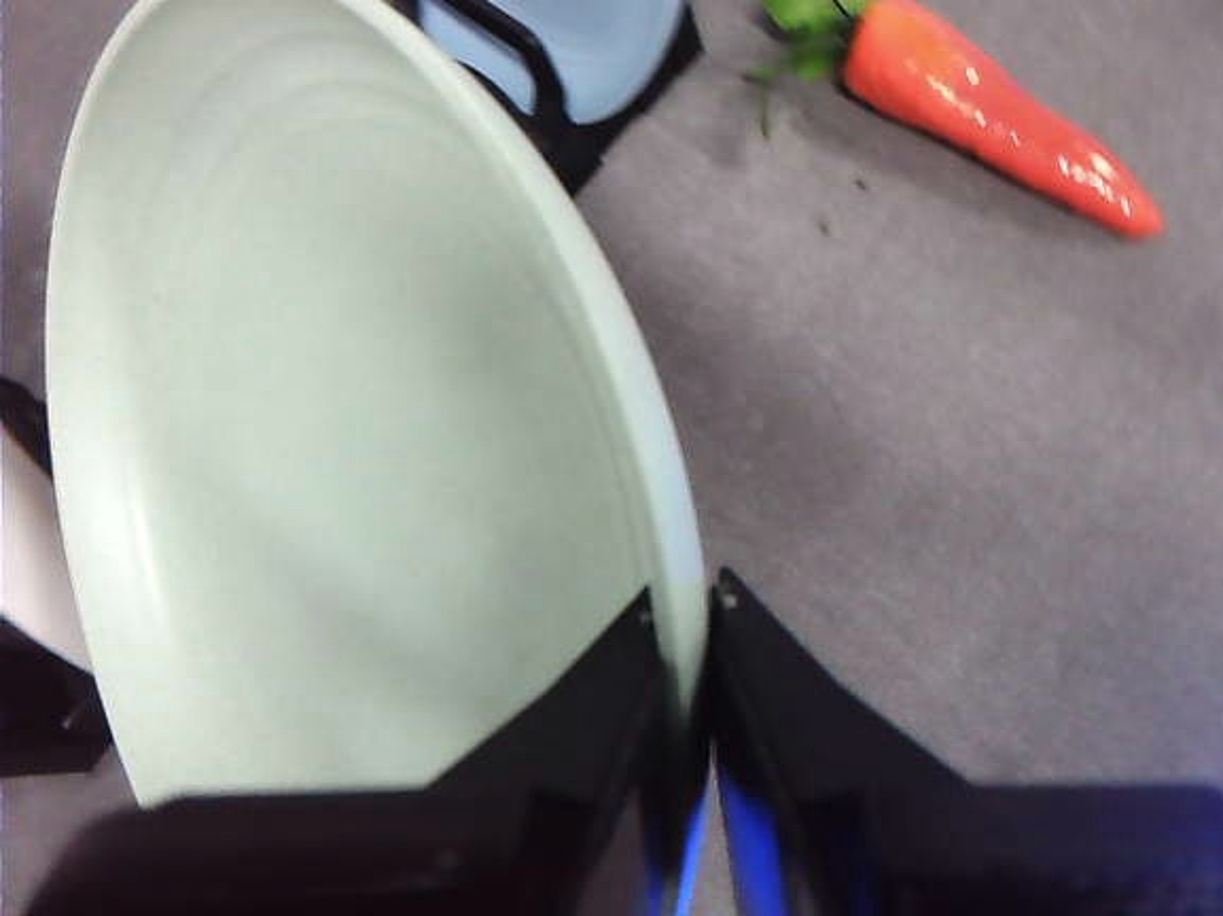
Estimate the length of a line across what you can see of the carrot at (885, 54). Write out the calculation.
Actual size ≈ 15.5 cm
Endpoints: (763, 3), (1109, 150)
Size in the image = √((1109 − 763)² + (150 − 3)²) = 376 px
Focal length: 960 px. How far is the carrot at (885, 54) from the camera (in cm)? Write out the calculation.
Depth = focal length × actual size ÷ size in the image = 960 × 15.5 ÷ 376 = 39.6 cm
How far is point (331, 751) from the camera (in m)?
0.196
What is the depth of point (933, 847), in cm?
5.3
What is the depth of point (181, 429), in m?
0.219
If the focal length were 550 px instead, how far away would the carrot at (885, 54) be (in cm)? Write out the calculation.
Depth = focal length × actual size ÷ size in the image = 550 × 15.5 ÷ 376 = 22.7 cm
